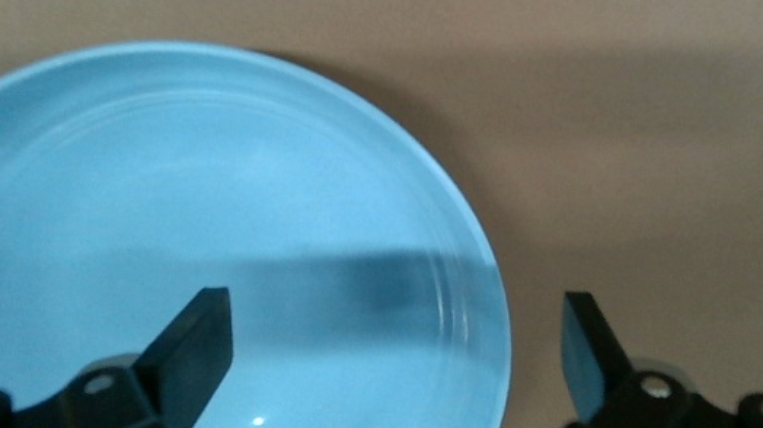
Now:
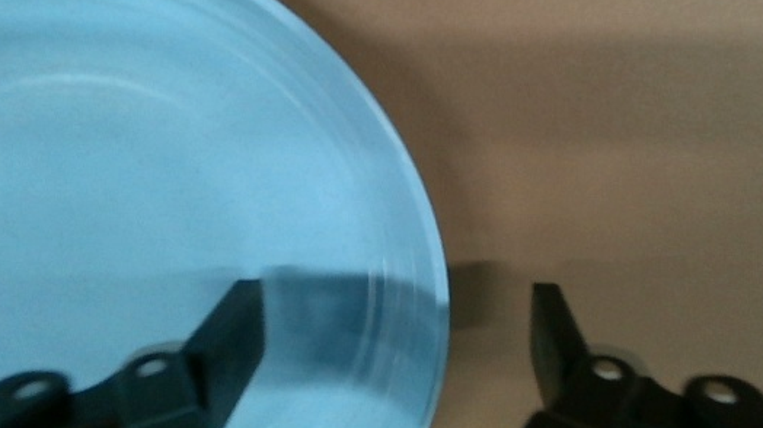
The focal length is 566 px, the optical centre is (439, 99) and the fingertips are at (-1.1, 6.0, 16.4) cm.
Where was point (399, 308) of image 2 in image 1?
[462, 280]
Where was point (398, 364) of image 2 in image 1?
[474, 327]
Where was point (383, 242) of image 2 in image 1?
[434, 229]
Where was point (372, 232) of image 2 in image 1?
[422, 222]
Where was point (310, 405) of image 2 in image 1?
[401, 365]
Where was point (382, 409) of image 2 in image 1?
[462, 366]
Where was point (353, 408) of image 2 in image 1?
[443, 366]
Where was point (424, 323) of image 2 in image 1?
[491, 296]
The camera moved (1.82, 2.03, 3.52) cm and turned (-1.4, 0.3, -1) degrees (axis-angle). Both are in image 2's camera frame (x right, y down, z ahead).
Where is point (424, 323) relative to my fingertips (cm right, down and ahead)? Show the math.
In image 1: (491, 296)
Lens distortion: small
Corrected for the turn = (491, 296) rotated by (1.4, -0.3, 1) degrees = (484, 281)
Shift in x = 484 - 424 = 60 px
Pixels from centre = 484 - 439 = 45 px
Depth = (focal length × move right - pixels from centre × move ahead) / shift = (566 × 1.82 - 45 × 3.52) / 60 = (1030.12 - 158.4) / 60 = 871.72 / 60 = 14.5 cm
Right of the camera = (x - centre x) × depth / focal length = (424 - 439) × 14.5 / 566 = -0.4 cm
Down from the camera = (y - centre y) × depth / focal length = (323 - 99) × 14.5 / 566 = 5.7 cm
From the fingertips = (right, down, depth) - fingertips = (-0.4, 5.7, 14.5) - (-1.1, 6.0, 16.4) = (0.7, -0.3, -1.9) cm
Is that point where the fingertips would close? yes
